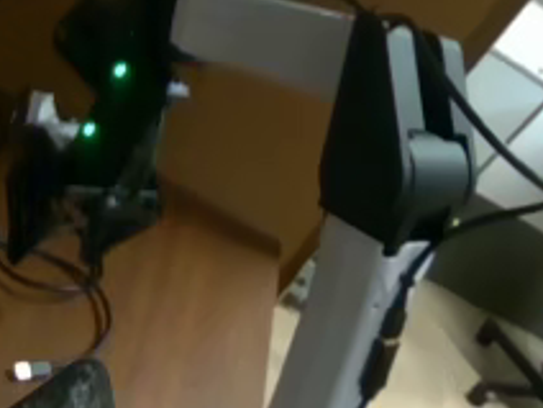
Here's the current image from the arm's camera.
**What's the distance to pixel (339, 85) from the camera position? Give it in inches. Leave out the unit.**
20.1

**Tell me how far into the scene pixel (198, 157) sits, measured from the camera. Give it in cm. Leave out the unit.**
107.8

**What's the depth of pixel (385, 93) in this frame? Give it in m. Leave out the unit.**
0.486

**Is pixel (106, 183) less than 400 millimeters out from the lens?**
no

